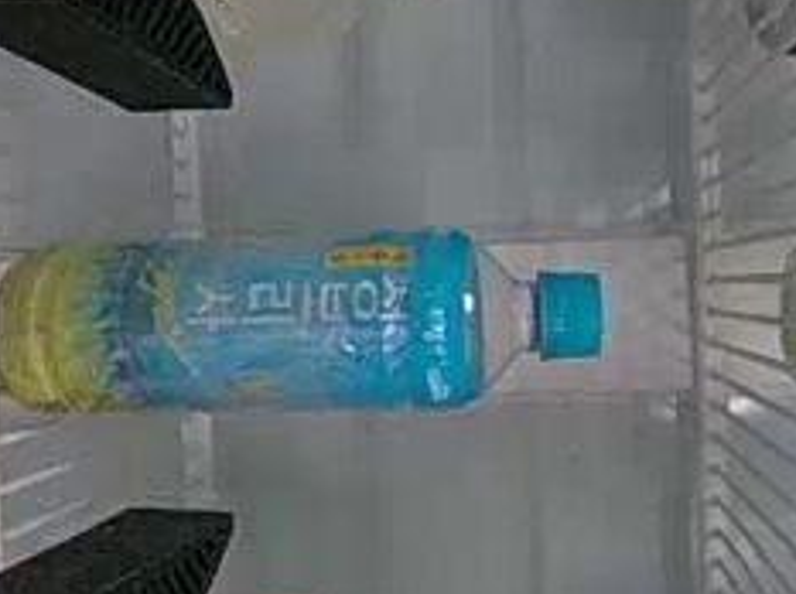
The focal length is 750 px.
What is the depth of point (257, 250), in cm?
25.0
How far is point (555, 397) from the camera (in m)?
0.41
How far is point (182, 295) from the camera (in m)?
0.24
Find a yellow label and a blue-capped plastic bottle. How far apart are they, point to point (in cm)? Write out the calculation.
Yellow label: pixel (374, 254), depth: about 24.3 cm
Blue-capped plastic bottle: pixel (384, 319), depth: about 23.3 cm
Difference in the image plane: about 2.2 cm
Depth difference = 24.3 - 23.3 = 1.0 cm
Total distance = sqrt(difference in the image plane^2 + depth difference^2) = sqrt(2.2^2 + 1.0^2) = 2.4 cm
